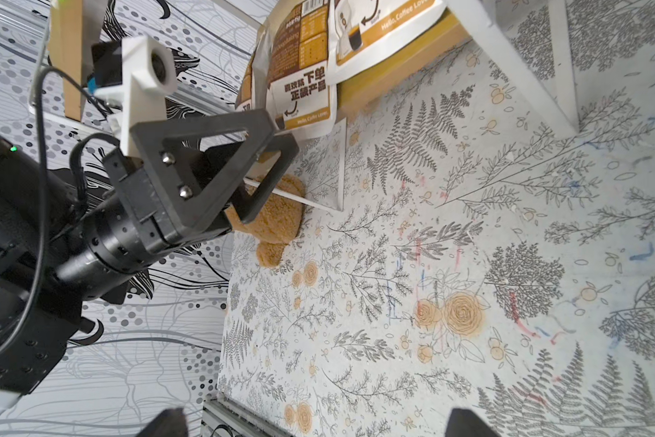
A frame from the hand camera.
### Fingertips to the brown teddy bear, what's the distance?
17.3 inches.

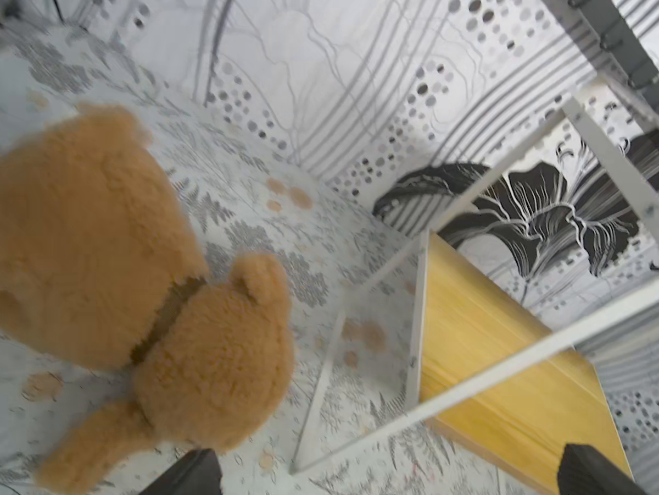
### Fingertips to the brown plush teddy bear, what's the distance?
8.8 inches.

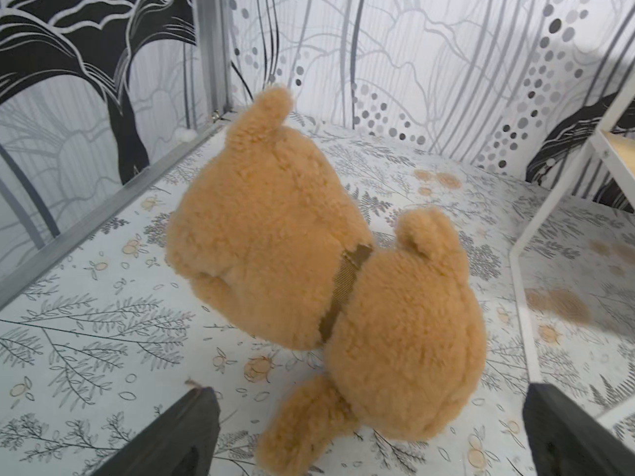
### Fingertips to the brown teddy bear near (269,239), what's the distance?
5.1 inches.

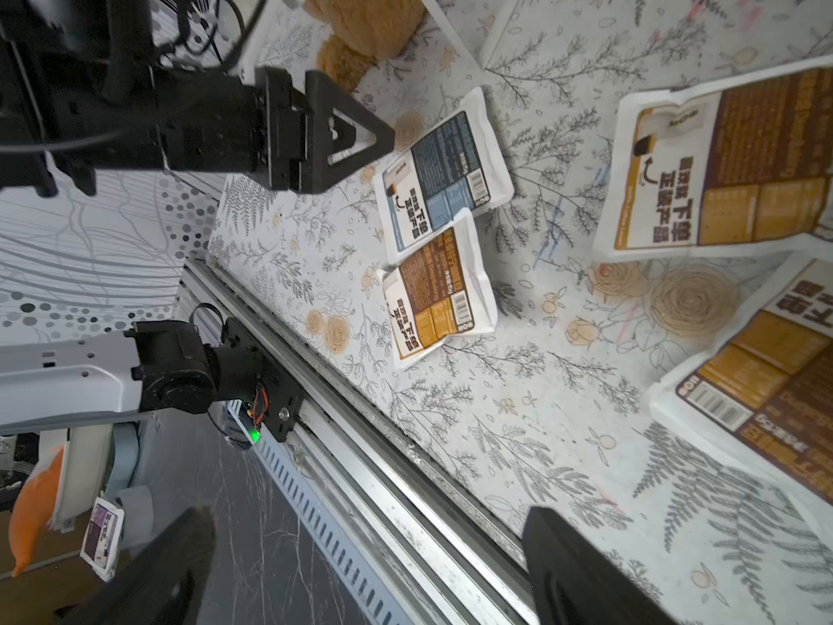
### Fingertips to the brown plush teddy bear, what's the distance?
14.6 inches.

